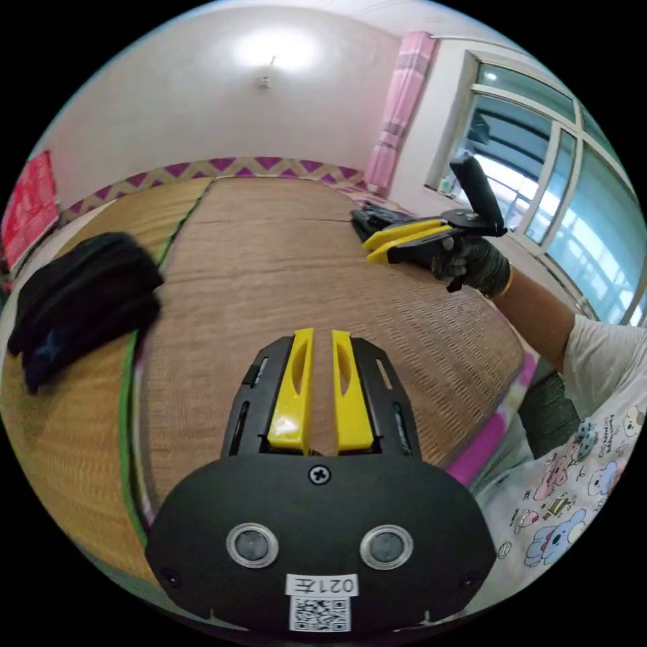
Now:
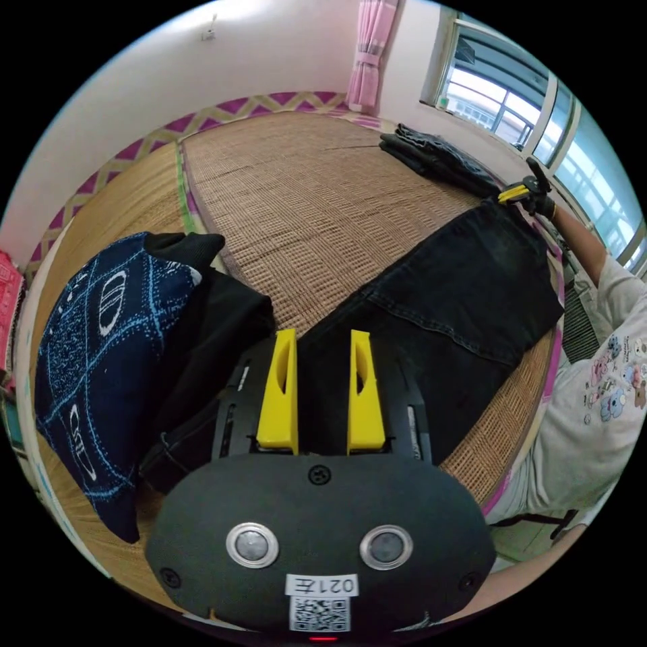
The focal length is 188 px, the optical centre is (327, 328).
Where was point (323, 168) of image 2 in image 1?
[278, 234]
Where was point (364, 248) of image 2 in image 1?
[250, 295]
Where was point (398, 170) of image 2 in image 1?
[347, 242]
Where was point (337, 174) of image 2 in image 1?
[284, 240]
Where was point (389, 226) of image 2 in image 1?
[286, 283]
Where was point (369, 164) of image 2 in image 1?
[322, 235]
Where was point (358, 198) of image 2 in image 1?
[280, 260]
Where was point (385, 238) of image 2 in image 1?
[273, 291]
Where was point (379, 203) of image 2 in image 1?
[294, 266]
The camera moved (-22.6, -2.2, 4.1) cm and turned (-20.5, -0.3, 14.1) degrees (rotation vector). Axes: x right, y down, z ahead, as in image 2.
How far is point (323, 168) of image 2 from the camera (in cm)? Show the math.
Match in image 1: (278, 234)
Lens distortion: too large to triangulate
Estimated depth ≈ 35.7 cm
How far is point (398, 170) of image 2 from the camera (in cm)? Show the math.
Match in image 1: (347, 242)
Lens distortion: too large to triangulate
Estimated depth ≈ 39.6 cm
